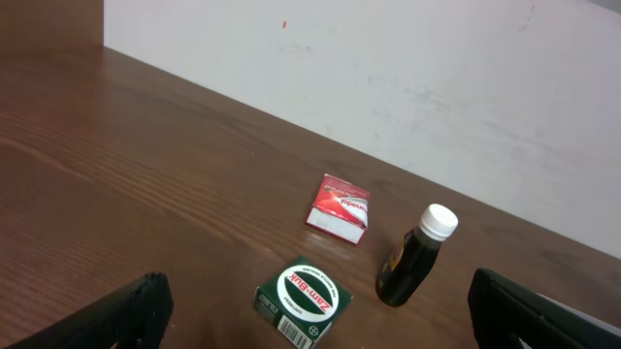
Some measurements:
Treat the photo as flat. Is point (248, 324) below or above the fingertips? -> below
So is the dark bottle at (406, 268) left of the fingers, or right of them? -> right
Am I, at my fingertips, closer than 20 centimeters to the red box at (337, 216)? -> nope
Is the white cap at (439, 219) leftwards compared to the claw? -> nope
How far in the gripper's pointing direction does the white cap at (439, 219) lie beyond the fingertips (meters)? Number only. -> 0.161
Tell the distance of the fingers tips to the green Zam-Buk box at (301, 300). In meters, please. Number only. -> 0.176
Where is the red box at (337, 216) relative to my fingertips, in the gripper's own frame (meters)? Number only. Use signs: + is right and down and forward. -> (0.027, 0.132, 0.237)
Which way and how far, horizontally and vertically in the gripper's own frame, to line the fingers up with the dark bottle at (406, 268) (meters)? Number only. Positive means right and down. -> (0.088, 0.139)
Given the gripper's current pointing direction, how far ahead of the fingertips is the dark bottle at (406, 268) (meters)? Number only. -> 0.159
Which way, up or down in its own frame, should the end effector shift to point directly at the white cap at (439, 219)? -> down
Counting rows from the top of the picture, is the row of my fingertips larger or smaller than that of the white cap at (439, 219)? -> larger
